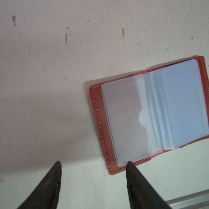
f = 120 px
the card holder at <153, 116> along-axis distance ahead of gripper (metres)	0.061
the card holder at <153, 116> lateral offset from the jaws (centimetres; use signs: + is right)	7.6
